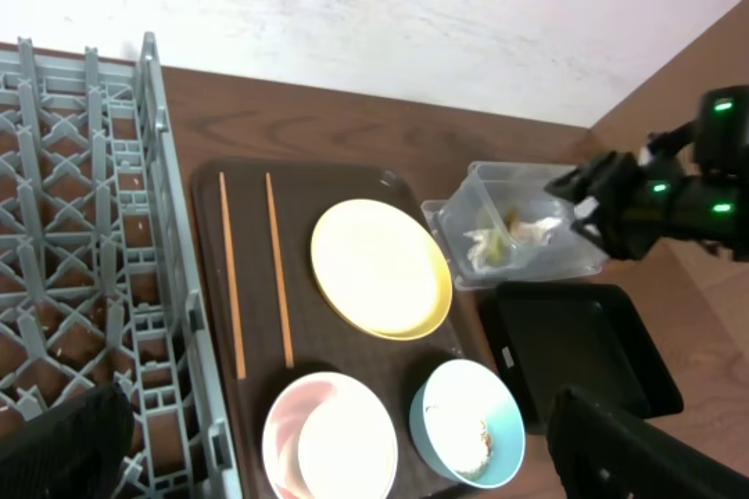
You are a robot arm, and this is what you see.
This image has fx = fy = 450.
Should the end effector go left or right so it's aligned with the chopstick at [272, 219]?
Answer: left
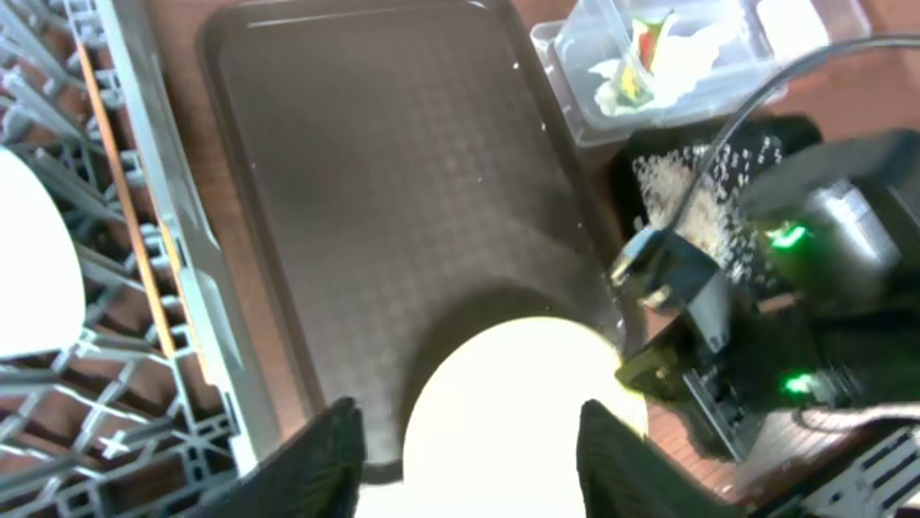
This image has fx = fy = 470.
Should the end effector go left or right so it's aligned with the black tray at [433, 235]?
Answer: left
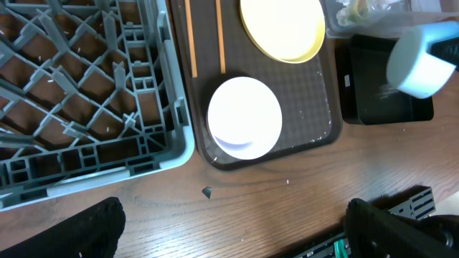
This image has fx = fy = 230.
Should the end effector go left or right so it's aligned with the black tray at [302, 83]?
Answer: right
